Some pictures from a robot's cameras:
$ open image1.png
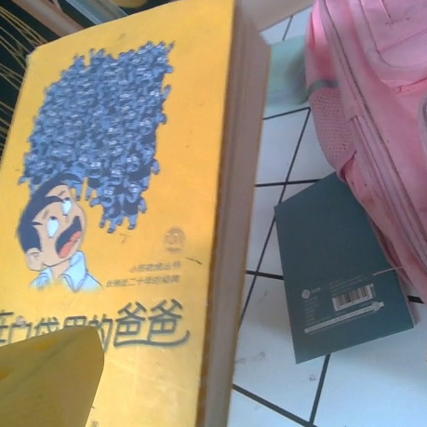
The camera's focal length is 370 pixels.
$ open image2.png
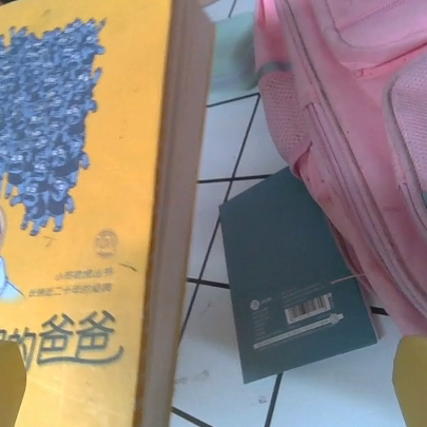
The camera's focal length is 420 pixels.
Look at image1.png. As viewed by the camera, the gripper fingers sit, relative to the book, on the right.
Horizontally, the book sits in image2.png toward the left.
